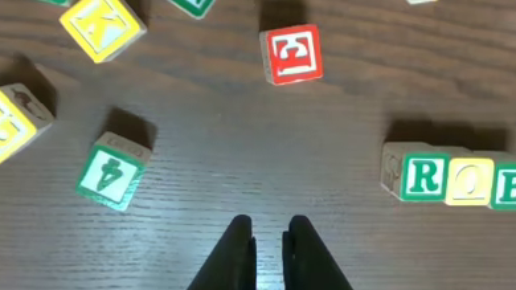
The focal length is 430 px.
Query: Suppose a calibration error shifted a marker from the yellow block at [102, 25] to the red-lettered cube at [291, 48]. In which direction is the shift, left or right?
Result: right
Query: If a detector's box for the yellow block at [102, 25] landed squarely on the red-lettered cube at [291, 48], is the box displaced to the left or right of where it belongs?
Result: right
